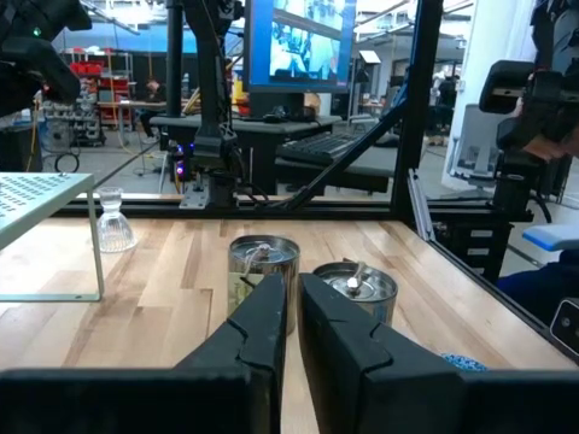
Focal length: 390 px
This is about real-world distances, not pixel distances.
Find the distance between the spot at pixel (68, 145) and the spot at pixel (0, 31).
344.7 centimetres
The spot at pixel (132, 353) further away than the spot at pixel (281, 289)? True or false?
true
what depth is the spot at pixel (188, 248) at
57.0 centimetres
What's the camera depth reading for the spot at pixel (44, 199)?
29.4 centimetres
The spot at pixel (68, 145) or the spot at pixel (0, 31): which one is farther away from the camera?
the spot at pixel (68, 145)
How much distance separates the camera from the spot at pixel (70, 365)?
32.2 centimetres
